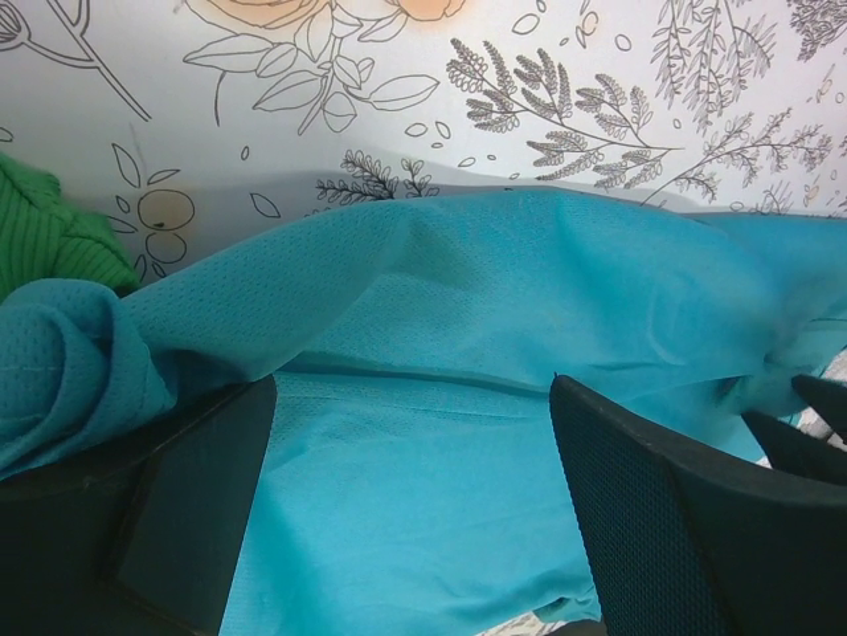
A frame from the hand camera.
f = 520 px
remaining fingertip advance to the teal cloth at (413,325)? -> 3.2 centimetres
